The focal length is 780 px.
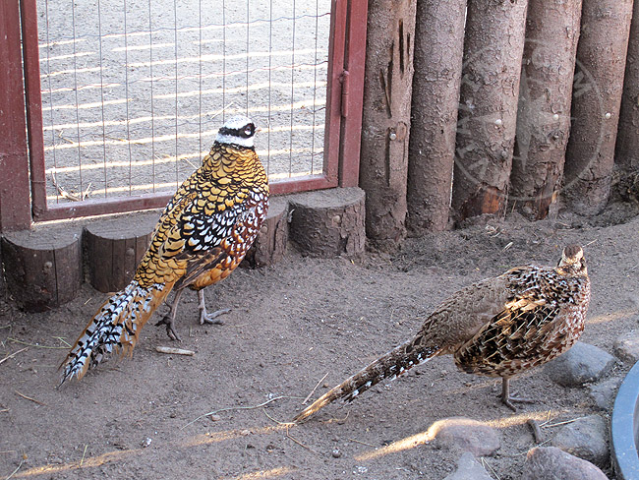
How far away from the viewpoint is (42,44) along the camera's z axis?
27.4 feet

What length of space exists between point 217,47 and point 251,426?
5536mm

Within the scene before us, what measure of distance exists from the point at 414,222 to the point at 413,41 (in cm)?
132

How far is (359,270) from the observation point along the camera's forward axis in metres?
5.44

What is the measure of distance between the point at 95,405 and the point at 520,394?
85.8 inches

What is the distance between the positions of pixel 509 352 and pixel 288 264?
208cm

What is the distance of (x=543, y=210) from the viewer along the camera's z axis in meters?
6.02

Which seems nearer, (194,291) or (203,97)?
(194,291)

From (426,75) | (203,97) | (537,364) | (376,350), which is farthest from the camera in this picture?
(203,97)

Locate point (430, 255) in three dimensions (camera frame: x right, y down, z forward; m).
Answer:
(0.80, 0.11, 5.64)

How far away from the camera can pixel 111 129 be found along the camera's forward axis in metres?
6.86

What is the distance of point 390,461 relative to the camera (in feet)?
11.6

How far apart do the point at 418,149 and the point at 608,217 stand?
170 centimetres

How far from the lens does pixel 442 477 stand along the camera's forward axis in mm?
3395

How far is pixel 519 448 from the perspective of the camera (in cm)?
362

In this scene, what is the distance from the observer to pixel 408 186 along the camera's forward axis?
226 inches

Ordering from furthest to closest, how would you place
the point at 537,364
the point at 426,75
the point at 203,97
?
the point at 203,97 > the point at 426,75 > the point at 537,364

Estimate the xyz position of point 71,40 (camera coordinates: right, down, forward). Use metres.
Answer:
(-2.67, -2.14, 8.43)

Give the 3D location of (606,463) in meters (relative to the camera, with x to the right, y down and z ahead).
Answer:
(1.28, 1.00, 3.51)

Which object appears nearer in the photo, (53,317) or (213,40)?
(53,317)

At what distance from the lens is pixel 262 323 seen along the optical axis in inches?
188

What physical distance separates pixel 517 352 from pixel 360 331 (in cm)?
126
